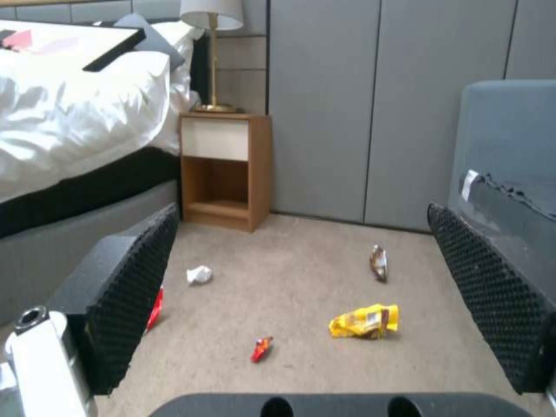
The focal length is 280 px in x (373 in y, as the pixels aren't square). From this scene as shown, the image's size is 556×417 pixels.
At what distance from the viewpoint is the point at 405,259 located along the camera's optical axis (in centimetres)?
116.4

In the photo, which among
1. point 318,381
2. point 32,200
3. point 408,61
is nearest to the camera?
point 318,381

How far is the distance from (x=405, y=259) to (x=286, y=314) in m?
0.60

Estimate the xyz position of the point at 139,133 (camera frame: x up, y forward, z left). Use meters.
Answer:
(0.218, 1.060, 0.526)

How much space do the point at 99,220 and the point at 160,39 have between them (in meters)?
0.76

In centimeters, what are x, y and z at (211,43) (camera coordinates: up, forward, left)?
(63.3, 141.9, 33.9)

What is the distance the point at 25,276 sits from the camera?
78.6 centimetres

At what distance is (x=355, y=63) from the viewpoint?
4.488 feet

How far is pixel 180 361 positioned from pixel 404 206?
1182 millimetres

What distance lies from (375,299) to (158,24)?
4.854 feet

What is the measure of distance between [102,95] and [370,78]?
1.14 metres

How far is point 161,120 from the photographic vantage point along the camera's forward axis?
114.3cm

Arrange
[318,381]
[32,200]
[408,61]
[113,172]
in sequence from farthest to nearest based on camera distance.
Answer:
[408,61]
[113,172]
[32,200]
[318,381]

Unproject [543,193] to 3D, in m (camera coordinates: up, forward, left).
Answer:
(0.036, 0.789, -0.746)

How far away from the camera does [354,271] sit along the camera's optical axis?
1.07 metres

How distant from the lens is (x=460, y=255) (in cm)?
9.8

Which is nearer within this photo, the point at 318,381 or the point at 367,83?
the point at 318,381

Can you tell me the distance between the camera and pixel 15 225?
0.77 metres

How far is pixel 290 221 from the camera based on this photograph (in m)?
1.53

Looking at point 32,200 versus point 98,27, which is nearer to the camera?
point 32,200

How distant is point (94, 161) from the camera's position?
2.984 ft

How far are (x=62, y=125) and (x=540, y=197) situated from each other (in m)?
1.33

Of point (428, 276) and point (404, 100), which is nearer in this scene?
point (428, 276)
